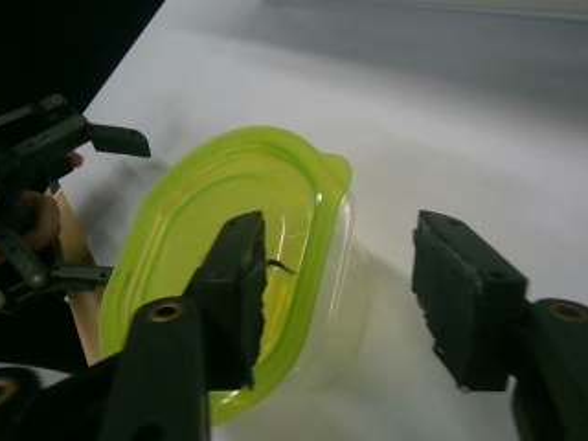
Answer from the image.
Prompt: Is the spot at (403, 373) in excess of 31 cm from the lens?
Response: no

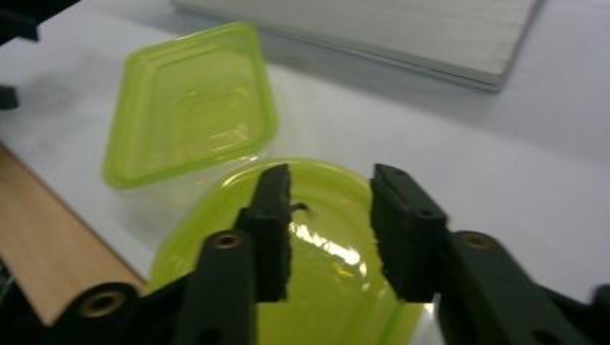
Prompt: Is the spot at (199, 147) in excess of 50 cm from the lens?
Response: no

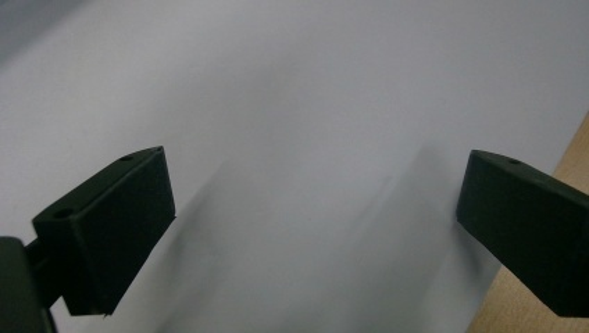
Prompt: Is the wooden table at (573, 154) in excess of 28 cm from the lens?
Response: no

